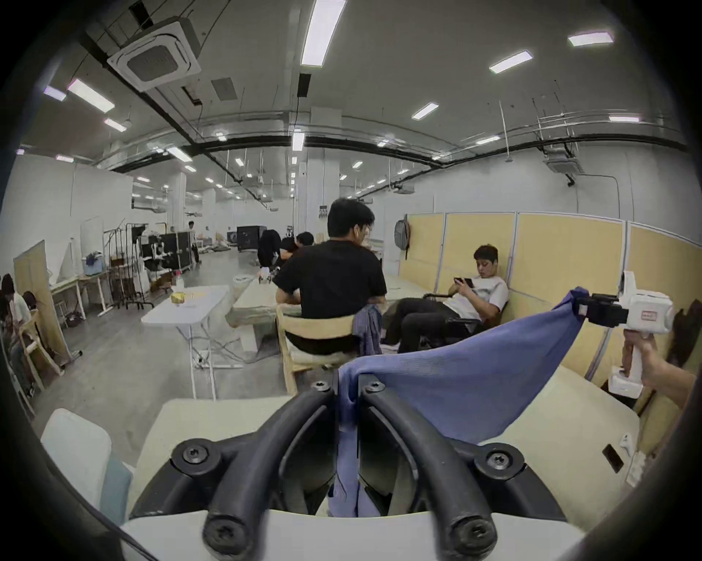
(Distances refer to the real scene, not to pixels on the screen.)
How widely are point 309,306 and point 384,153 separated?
6.331m

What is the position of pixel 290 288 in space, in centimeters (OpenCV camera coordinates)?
(-29.1, 3.4, 97.5)

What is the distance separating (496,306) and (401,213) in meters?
2.452

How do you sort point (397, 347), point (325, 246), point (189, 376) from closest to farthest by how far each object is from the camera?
point (325, 246), point (189, 376), point (397, 347)

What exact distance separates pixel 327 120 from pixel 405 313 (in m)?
6.501

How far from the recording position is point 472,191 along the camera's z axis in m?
6.702

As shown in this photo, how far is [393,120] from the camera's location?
5.859 metres

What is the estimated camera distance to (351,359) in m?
1.143

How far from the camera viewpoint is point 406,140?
6490 millimetres

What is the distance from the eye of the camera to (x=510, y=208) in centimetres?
628.0

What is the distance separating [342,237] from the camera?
3.327ft

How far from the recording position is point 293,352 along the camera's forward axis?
110.5 cm

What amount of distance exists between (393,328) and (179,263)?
5.959 meters

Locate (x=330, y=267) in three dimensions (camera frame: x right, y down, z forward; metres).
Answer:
(-0.095, -0.067, 0.955)

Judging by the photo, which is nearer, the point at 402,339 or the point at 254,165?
the point at 402,339

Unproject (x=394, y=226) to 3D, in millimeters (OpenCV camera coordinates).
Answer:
(742, -951, 3434)

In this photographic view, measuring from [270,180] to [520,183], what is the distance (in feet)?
30.202

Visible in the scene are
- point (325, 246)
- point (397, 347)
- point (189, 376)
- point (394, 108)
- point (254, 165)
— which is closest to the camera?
point (325, 246)

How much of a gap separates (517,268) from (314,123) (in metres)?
6.589

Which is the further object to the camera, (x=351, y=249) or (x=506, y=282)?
(x=506, y=282)

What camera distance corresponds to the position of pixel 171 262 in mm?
4290

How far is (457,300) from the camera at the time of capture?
149.7cm
